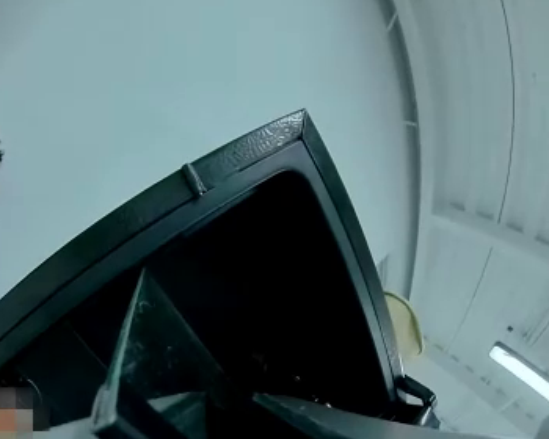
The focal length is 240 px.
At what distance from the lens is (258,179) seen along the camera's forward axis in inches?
6.52

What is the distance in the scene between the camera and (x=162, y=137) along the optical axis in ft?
2.429

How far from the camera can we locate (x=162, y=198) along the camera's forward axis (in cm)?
13.4

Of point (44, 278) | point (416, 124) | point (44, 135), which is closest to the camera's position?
point (44, 278)

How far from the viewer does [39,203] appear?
52.6 centimetres

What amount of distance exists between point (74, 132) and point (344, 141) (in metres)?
1.199

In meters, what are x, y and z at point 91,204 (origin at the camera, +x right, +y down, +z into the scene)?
(-0.573, -0.078, 0.632)

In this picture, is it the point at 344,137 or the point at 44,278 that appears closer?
the point at 44,278

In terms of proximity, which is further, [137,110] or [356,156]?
[356,156]

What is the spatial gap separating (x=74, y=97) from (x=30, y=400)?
2.570 ft

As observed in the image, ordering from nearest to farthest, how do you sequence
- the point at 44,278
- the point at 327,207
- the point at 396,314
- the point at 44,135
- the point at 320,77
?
the point at 44,278, the point at 327,207, the point at 396,314, the point at 44,135, the point at 320,77

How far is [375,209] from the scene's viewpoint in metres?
1.651

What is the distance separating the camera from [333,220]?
0.635ft

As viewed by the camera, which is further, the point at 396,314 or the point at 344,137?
the point at 344,137

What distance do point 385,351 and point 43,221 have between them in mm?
909

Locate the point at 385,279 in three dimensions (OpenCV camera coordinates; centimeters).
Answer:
(117.6, 58.3, 239.5)

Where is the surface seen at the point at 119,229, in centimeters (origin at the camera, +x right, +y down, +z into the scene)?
(-8.9, 0.2, 12.0)

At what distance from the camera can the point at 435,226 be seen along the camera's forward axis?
6.255 ft

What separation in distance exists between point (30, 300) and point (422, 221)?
233.8 cm

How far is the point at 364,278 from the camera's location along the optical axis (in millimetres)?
208

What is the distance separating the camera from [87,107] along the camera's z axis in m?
0.574

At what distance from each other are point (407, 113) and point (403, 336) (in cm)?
181.5

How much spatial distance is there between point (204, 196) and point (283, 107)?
3.229 ft
